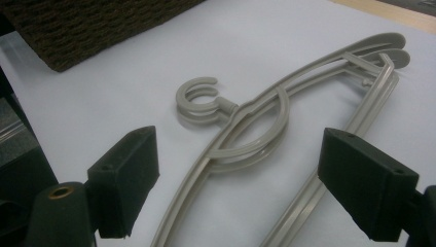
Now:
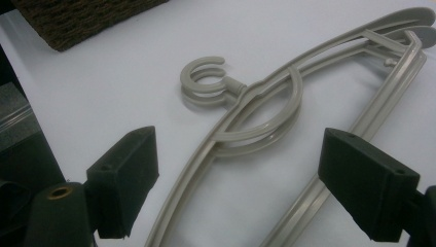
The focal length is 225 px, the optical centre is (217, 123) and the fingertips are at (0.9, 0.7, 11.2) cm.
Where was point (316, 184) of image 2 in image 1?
[307, 191]
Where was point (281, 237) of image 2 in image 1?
[276, 240]
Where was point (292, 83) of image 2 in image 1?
[280, 102]
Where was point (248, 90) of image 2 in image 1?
[239, 109]
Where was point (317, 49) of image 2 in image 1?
[302, 70]
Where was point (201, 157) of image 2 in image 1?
[197, 173]
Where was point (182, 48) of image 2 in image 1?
[177, 69]
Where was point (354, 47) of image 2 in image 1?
[335, 68]
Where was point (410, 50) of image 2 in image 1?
[385, 70]
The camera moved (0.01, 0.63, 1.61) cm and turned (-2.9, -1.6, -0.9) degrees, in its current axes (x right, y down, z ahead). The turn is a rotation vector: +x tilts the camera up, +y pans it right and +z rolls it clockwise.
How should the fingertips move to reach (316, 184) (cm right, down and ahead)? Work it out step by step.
Match in image 1: (307, 191)
Lens distortion: small
With the camera's turn undone = (307, 191) rotated by (2.9, 1.6, 0.9) degrees = (312, 181)
Shift in x = 312 − 316 = -4 px, too small to triangulate
Depth ≈ 16.5 cm
Right of the camera = (x − centre x) × depth / focal length = (316 − 217) × 16.5 / 225 = 7.3 cm
Down from the camera = (y − centre y) × depth / focal length = (184 − 123) × 16.5 / 225 = 4.5 cm
Offset = (right, down, depth) − fingertips = (7.3, 4.5, 16.5) − (0.9, 0.7, 11.2) = (6.4, 3.8, 5.3) cm
Between the fingers? no
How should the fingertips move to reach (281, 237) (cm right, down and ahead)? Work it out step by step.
Match in image 1: (276, 240)
Lens distortion: small
With the camera's turn undone = (276, 240) rotated by (2.9, 1.6, 0.9) degrees = (279, 228)
Shift in y = 228 − 237 = -9 px, too small to triangulate
Depth ≈ 15.1 cm
Right of the camera = (x − centre x) × depth / focal length = (281 − 217) × 15.1 / 225 = 4.3 cm
Down from the camera = (y − centre y) × depth / focal length = (237 − 123) × 15.1 / 225 = 7.7 cm
Offset = (right, down, depth) − fingertips = (4.3, 7.7, 15.1) − (0.9, 0.7, 11.2) = (3.4, 7.0, 3.9) cm
Between the fingers? no
